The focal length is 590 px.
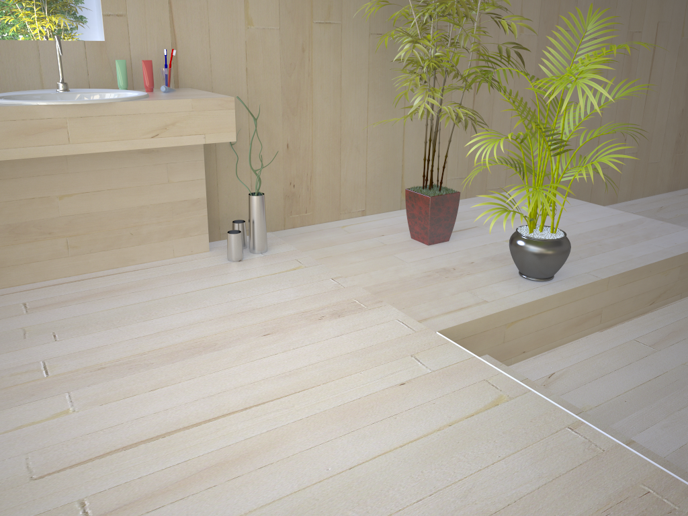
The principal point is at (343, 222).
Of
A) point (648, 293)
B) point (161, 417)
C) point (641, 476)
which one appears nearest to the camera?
point (641, 476)

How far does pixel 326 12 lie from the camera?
3.07 metres

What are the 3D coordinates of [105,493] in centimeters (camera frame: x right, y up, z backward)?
(-54, -62, -135)

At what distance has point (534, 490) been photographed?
1.38 m

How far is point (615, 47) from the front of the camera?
2037mm

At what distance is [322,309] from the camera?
2296 mm

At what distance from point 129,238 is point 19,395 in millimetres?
1051

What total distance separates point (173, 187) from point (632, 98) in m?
3.72

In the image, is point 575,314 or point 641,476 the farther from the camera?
point 575,314

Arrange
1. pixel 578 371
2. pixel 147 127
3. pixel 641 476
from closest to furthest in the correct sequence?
pixel 641 476
pixel 147 127
pixel 578 371

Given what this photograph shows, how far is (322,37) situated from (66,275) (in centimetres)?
170

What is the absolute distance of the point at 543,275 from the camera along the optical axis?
255 centimetres

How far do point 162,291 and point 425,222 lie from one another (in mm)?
1310

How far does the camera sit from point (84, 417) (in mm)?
1624

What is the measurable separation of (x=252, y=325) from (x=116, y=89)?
116cm

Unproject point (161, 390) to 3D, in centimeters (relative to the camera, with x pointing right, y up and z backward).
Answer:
(-54, -50, -176)

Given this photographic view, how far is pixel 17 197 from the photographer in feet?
7.86

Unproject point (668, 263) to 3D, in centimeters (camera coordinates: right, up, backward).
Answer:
(159, -20, -291)

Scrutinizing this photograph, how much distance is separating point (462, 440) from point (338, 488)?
0.37 meters

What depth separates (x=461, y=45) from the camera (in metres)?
2.80

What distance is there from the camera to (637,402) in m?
2.18

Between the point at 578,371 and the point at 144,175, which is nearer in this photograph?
the point at 578,371

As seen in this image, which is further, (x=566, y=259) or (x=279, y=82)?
(x=279, y=82)
